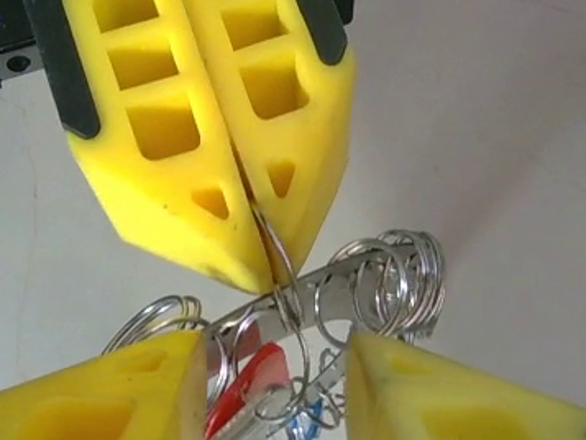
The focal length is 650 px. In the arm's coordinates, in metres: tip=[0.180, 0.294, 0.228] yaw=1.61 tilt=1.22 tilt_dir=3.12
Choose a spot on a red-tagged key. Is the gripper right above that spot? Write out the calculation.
Red-tagged key: at (248, 383)
Spot straight below the gripper: (267, 388)
Gap right in the image ~ -0.003 m
Gap up in the image ~ 0.001 m
Image right, in the arm's axes = (cos(yaw), sin(yaw)) = (cos(1.61), sin(1.61)) = (-0.039, 0.999)
Image up, in the arm's axes = (-sin(yaw), cos(yaw)) = (-0.999, -0.039)
Move = gap right * image right + gap up * image up = -0.003 * (-0.039, 0.999) + 0.001 * (-0.999, -0.039) = (-0.001, -0.003) m
New position = tip + move = (0.180, 0.294) + (-0.001, -0.003) = (0.179, 0.291) m
Distance to move = sqrt((-0.001)**2 + (-0.003)**2) = 0.003 m
Lined up (within 0.02 m)? 0.003 < 0.02, so yes
